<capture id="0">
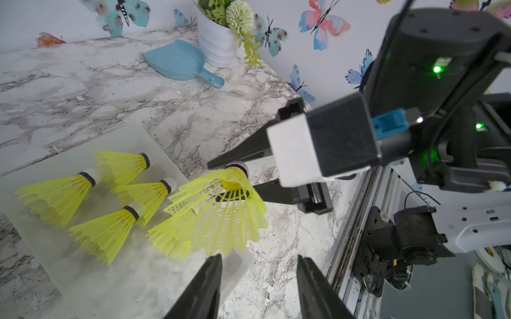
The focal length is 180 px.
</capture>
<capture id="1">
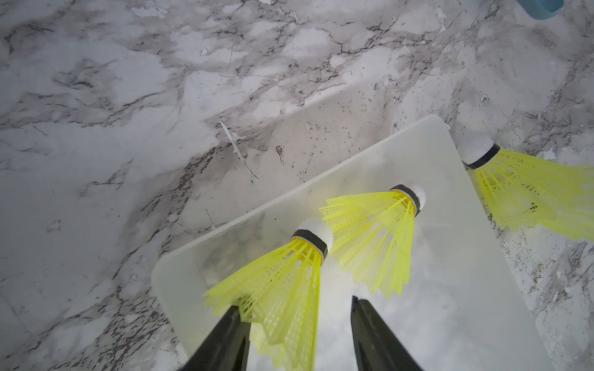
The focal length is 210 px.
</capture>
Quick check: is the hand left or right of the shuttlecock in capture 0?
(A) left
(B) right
(B)
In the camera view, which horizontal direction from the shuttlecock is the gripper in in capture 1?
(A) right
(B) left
(B)
